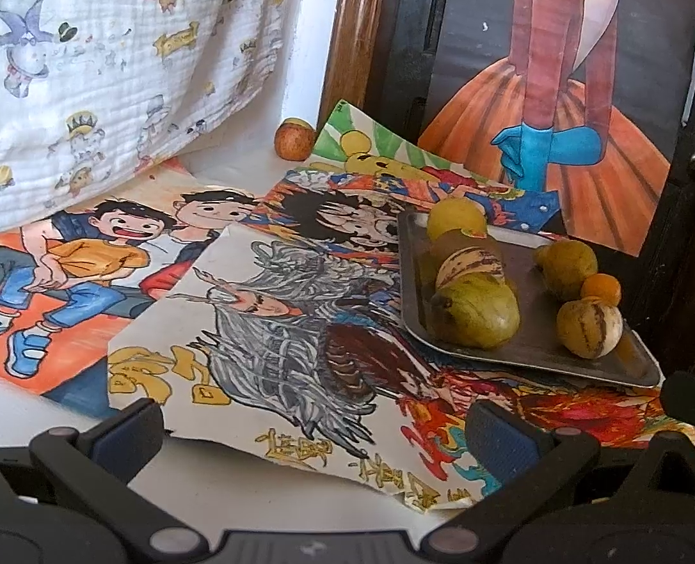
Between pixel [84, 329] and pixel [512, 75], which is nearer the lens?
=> pixel [84, 329]
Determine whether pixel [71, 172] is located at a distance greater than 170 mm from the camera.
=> Yep
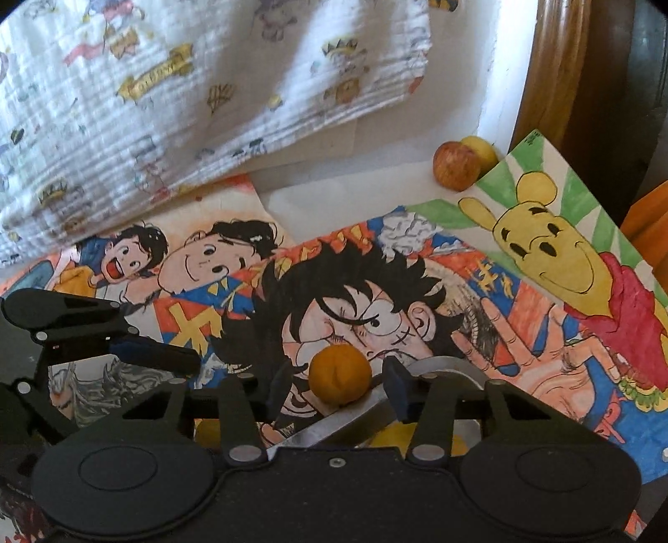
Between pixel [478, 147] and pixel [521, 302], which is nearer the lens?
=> pixel [521, 302]
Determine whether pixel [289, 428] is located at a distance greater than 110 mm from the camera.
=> Yep
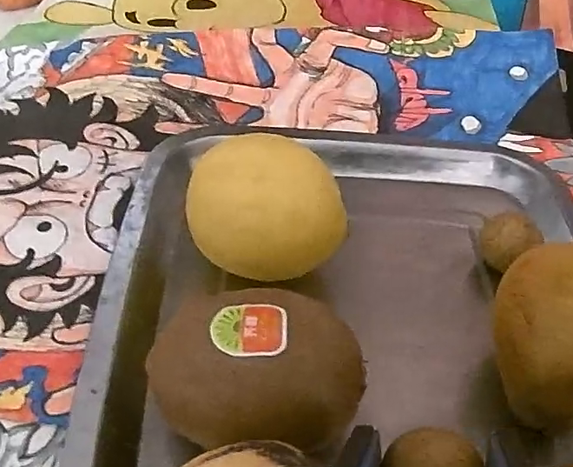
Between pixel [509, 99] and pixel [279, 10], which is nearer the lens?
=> pixel [509, 99]
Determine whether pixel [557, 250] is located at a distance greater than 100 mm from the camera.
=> Yep
